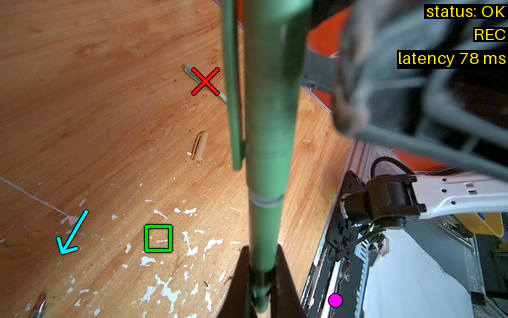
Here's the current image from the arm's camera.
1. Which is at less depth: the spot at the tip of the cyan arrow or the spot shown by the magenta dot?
The spot at the tip of the cyan arrow.
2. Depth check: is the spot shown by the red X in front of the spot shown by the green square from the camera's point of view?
No.
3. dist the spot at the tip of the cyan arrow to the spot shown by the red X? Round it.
0.33 m.
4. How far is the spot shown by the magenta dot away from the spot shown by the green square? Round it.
0.33 m.
